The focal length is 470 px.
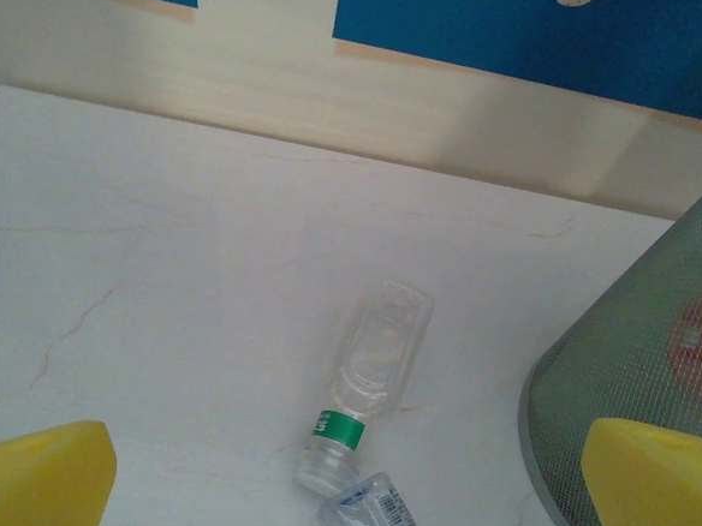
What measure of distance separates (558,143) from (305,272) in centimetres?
30.5

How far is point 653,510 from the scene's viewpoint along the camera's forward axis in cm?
7.5

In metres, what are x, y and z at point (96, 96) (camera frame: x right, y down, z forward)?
(-0.279, -0.183, 0.511)

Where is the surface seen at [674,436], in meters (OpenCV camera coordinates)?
(0.056, 0.030, 0.082)

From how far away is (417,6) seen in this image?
1.334 ft

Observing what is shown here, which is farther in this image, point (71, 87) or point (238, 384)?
point (71, 87)

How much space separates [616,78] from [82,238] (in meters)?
0.508

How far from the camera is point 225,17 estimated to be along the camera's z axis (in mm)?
428

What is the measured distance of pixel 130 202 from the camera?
0.444 m

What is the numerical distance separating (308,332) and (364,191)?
17.9cm

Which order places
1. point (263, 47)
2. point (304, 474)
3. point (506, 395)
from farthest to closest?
point (263, 47), point (506, 395), point (304, 474)

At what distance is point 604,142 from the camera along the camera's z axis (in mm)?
502

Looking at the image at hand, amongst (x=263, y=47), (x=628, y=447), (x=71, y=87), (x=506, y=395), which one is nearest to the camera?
(x=628, y=447)

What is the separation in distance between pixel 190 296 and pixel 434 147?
1.001ft

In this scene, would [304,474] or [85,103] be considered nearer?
[304,474]

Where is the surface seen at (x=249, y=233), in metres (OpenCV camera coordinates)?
(-0.097, -0.028, 0.449)

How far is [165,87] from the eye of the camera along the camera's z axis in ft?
1.619

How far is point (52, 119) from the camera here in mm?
485

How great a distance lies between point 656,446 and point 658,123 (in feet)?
1.659

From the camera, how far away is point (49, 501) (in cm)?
7.4

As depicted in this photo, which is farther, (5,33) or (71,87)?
(71,87)

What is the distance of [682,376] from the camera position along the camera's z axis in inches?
9.38

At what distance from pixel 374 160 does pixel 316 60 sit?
128 millimetres
